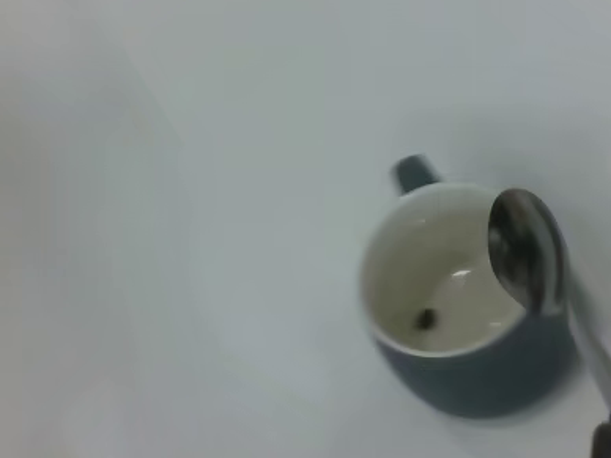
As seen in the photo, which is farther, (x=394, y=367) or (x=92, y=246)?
(x=92, y=246)

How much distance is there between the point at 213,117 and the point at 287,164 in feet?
0.227

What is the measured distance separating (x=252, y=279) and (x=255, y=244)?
0.021 meters

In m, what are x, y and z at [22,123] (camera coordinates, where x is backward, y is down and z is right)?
(-0.672, -0.074, -0.196)

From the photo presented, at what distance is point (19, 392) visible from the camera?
577mm

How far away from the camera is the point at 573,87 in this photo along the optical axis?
501 millimetres

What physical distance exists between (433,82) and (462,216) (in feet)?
0.494

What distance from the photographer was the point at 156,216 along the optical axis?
58.7cm

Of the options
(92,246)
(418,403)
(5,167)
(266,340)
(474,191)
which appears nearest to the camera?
(474,191)

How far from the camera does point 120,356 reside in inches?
21.89

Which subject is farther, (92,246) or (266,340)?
(92,246)

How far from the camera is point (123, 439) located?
1.747ft

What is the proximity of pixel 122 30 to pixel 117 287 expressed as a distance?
19.5 cm

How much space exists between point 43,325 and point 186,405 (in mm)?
122

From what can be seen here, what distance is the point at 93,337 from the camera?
570 millimetres

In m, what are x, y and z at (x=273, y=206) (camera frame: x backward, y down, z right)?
(-0.552, -0.013, -0.019)

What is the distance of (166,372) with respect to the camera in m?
0.538

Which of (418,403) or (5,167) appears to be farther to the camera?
(5,167)

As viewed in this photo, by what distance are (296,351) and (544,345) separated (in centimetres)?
15.1

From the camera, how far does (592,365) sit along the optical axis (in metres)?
0.432

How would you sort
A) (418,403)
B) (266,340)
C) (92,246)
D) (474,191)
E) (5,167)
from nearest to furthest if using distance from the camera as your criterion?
(474,191) → (418,403) → (266,340) → (92,246) → (5,167)

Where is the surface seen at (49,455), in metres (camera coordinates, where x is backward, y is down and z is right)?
(-0.550, 0.129, -0.146)

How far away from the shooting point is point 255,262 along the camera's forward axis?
542mm
